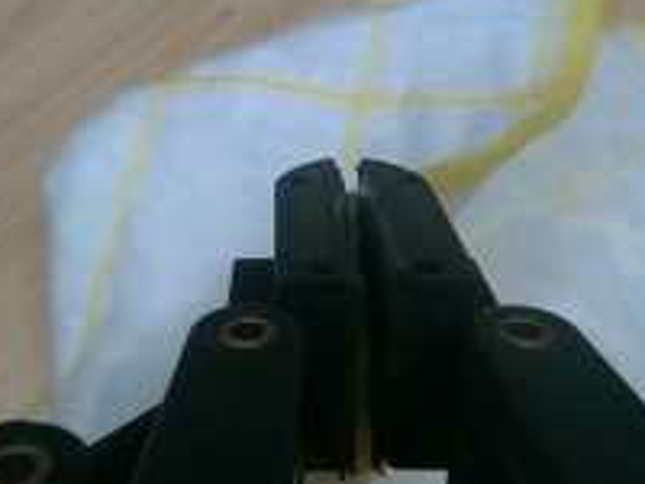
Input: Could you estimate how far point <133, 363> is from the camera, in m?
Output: Approximately 0.161 m
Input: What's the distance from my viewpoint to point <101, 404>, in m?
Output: Approximately 0.157 m
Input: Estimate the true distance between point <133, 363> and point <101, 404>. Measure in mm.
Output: Approximately 11 mm
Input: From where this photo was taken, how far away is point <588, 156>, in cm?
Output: Approximately 17.0 cm
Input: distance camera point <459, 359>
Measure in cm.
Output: Approximately 7.7 cm
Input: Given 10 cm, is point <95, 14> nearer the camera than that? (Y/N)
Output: N
